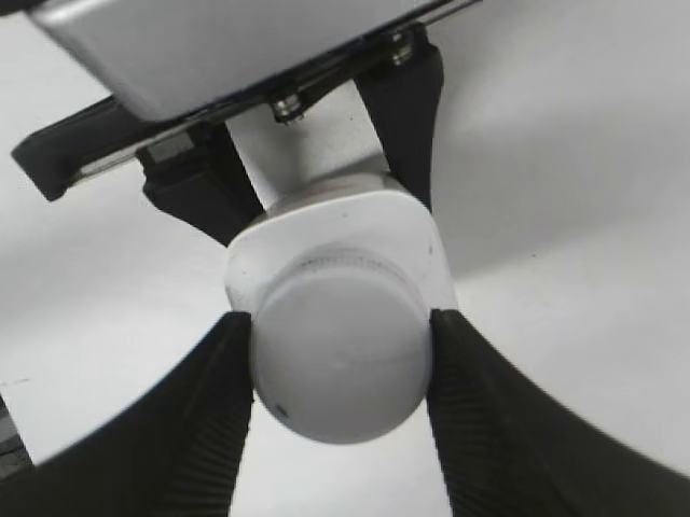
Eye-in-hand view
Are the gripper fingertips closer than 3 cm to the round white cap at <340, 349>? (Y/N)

Y

